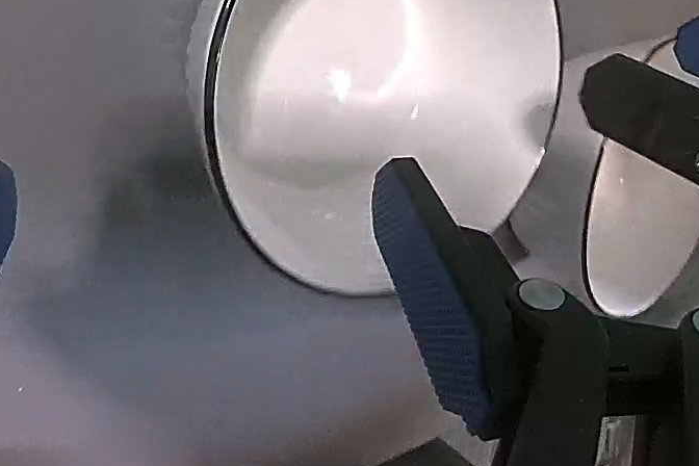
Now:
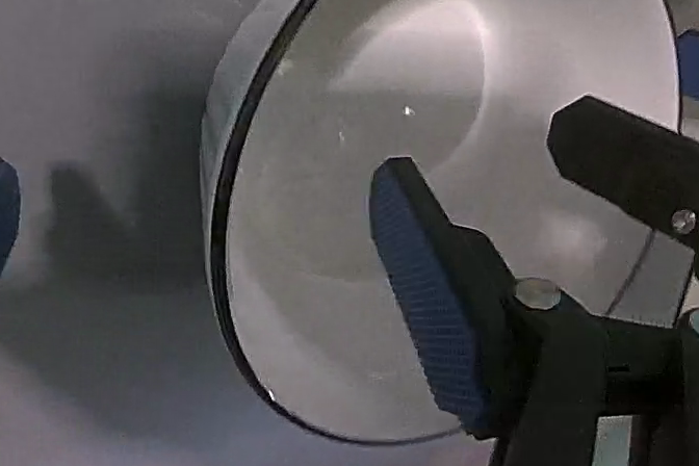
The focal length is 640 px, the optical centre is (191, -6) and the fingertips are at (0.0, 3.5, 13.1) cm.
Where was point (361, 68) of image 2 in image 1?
[299, 28]
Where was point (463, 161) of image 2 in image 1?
[383, 105]
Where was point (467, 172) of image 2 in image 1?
[387, 115]
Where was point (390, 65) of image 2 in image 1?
[323, 25]
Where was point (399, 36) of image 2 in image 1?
[330, 1]
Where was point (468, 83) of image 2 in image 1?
[391, 36]
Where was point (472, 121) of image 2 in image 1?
[392, 73]
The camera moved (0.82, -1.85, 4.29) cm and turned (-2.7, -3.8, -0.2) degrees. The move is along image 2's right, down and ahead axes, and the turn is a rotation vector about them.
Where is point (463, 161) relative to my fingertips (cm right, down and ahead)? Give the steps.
Match in image 1: (383, 105)
Lens distortion: too large to triangulate
Estimated depth ≈ 15.7 cm
Right of the camera ≈ 7.3 cm
Down from the camera ≈ 4.5 cm
Offset = (right, down, depth) − fingertips = (7.3, 4.5, 15.7) − (0.0, 3.5, 13.1) = (7.3, 1.0, 2.6) cm
Would closing now pinch that exact spot? no
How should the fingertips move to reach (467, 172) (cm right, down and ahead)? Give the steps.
Match in image 1: (387, 115)
Lens distortion: too large to triangulate
Estimated depth ≈ 15.5 cm
Right of the camera ≈ 7.4 cm
Down from the camera ≈ 4.7 cm
Offset = (right, down, depth) − fingertips = (7.4, 4.7, 15.5) − (0.0, 3.5, 13.1) = (7.4, 1.2, 2.4) cm
Would closing now pinch that exact spot? no
